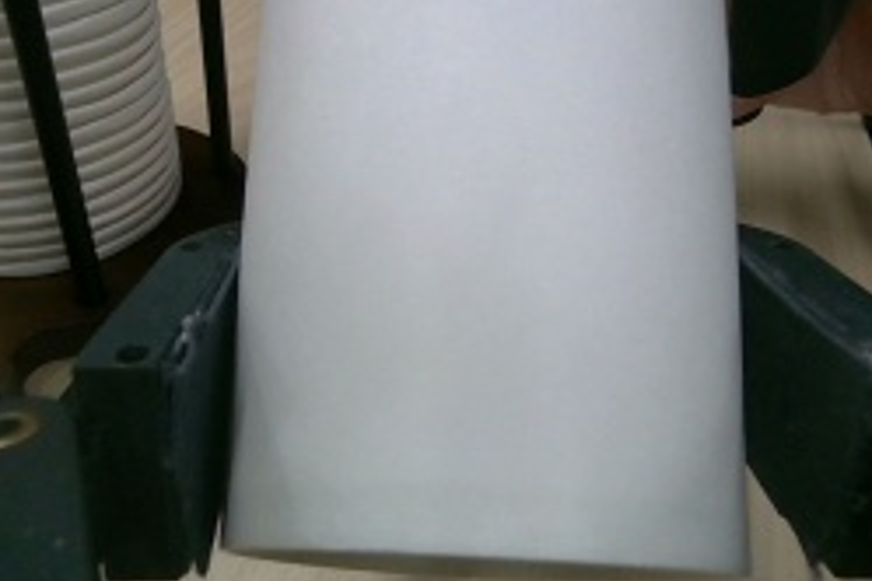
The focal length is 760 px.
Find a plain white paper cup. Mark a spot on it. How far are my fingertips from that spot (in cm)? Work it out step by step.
Where the fingertips would meet: at (472, 278), depth ≈ 11.4 cm
Plain white paper cup: at (492, 341), depth ≈ 6.1 cm
Forward = object depth - fingertip depth = 6.1 - 11.4 = -5.3 cm
Right of the fingertips ≈ -0.3 cm
Down from the fingertips ≈ 0.2 cm
Total distance = √(forward² + right² + down²) = √((-5.3)² + (-0.3)² + 0.2²) = 5.3 cm
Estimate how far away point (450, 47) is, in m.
0.07
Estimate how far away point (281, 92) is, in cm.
7.5
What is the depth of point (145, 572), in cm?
6.9
